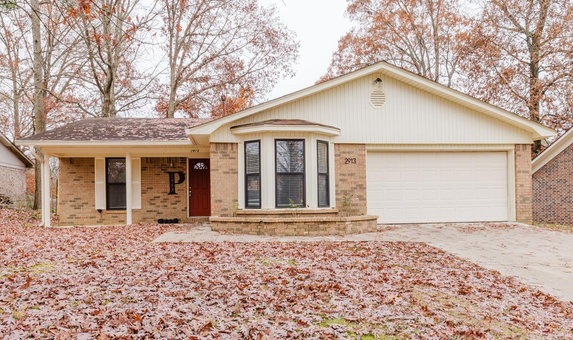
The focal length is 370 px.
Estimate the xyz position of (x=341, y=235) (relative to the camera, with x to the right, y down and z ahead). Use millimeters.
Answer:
(1312, 1576, 8766)

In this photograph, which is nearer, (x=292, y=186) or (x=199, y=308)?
(x=199, y=308)

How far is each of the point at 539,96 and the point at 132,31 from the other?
19.1 m

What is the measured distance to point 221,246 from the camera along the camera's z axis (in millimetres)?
7137

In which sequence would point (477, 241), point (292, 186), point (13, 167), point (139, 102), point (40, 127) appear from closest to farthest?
1. point (477, 241)
2. point (292, 186)
3. point (40, 127)
4. point (13, 167)
5. point (139, 102)

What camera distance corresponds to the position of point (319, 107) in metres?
10.4

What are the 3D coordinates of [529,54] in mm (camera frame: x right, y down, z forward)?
(12249, -5820, 18375)

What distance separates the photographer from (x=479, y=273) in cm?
524

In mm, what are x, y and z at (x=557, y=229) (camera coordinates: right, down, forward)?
(7568, 1659, 10211)

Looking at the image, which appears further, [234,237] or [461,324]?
[234,237]

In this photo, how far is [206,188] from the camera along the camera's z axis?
12547 millimetres

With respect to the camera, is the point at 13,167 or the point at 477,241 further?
the point at 13,167

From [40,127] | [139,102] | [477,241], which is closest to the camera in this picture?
[477,241]

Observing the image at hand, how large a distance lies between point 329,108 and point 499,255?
5715 millimetres

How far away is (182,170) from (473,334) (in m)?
10.4

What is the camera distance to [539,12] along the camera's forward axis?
17828mm

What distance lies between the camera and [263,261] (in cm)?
585

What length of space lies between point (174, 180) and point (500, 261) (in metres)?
9.62

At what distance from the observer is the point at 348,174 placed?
33.9 feet

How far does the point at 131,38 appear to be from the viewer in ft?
14.3

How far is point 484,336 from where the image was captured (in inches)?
130

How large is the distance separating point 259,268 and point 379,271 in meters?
1.77

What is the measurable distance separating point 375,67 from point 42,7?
1727 cm
